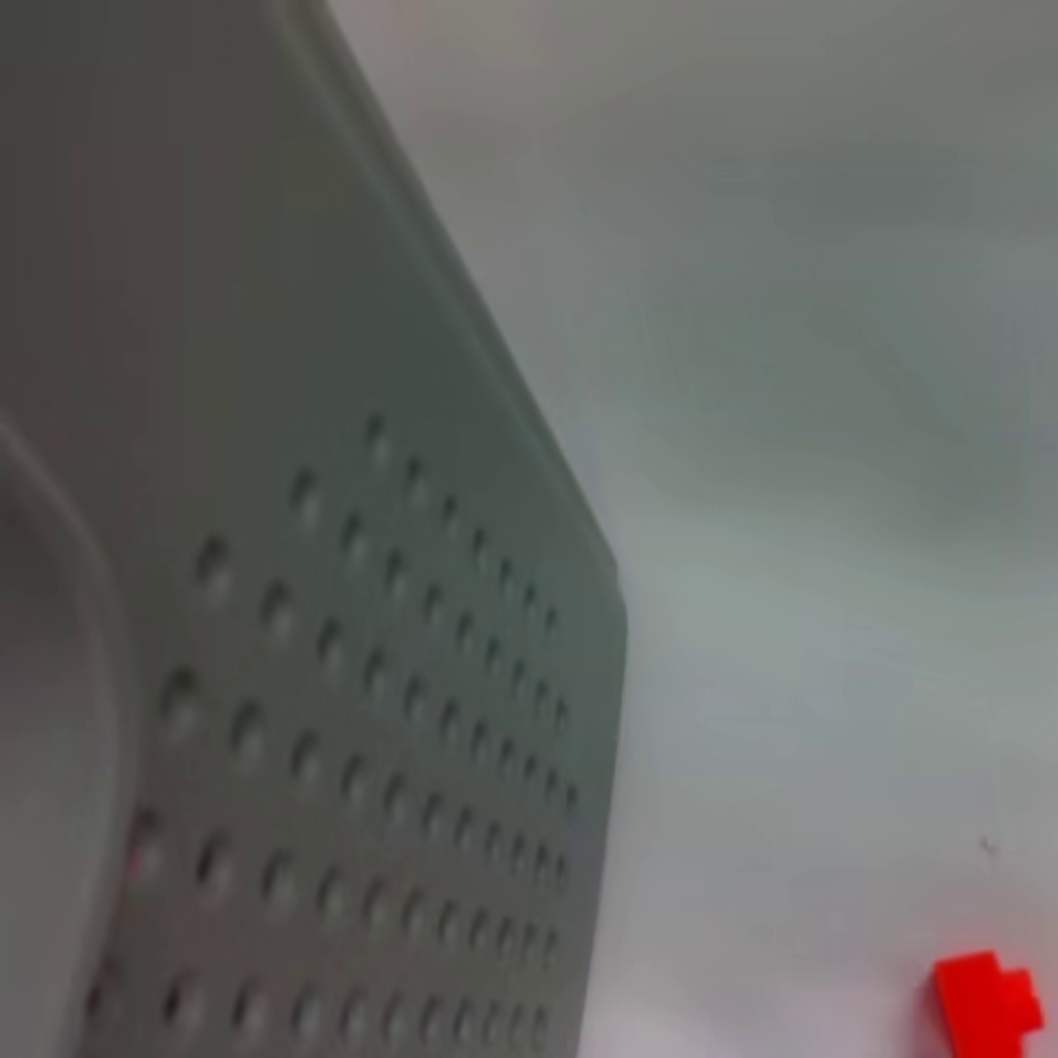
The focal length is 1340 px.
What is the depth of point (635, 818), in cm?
22.7
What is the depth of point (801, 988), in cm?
21.4
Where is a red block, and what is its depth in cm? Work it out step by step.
Position in the image: (986, 1003)
Edges: (937, 1005), (1041, 1005)
Apparent size = 1041 - 937 = 104 px
Physical size: about 1.5 cm
Distance from the camera = focal length * physical size / apparent size = 1340 * 1.5 / 104 = 19.3 cm
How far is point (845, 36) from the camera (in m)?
0.273
